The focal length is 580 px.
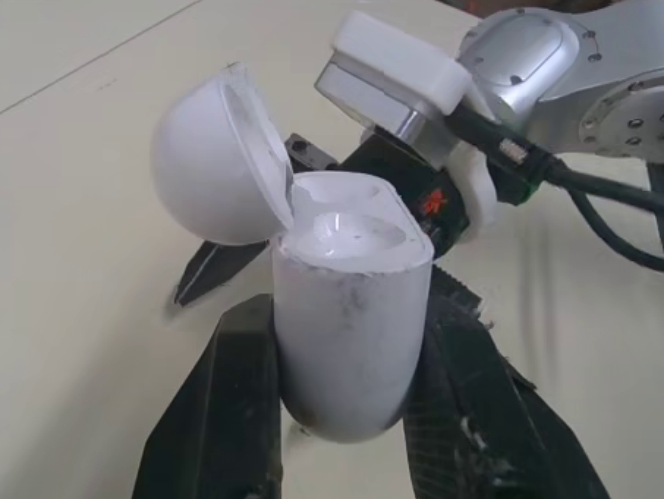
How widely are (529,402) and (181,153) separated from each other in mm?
50

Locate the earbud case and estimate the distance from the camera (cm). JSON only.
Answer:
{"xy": [349, 329], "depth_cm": 7.0}

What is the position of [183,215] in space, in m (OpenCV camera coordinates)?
(-0.019, -0.004, 0.075)

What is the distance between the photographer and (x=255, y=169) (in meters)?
0.070

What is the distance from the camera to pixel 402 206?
83 millimetres

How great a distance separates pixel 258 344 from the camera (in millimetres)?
74

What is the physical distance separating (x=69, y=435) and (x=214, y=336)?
13.3cm

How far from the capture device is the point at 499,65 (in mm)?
231

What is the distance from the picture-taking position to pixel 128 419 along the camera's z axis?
19.0cm

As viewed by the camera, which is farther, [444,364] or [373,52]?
[373,52]

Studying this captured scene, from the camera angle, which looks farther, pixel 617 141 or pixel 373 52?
pixel 617 141

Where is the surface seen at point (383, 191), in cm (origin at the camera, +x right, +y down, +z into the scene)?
(0.7, -0.8, 8.5)

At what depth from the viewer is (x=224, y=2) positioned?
48.4cm

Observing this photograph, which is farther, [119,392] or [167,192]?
[119,392]

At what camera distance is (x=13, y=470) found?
0.547 feet

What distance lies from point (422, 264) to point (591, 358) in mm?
252

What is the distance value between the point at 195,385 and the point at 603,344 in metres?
0.280

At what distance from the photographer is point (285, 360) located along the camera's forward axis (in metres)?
0.077
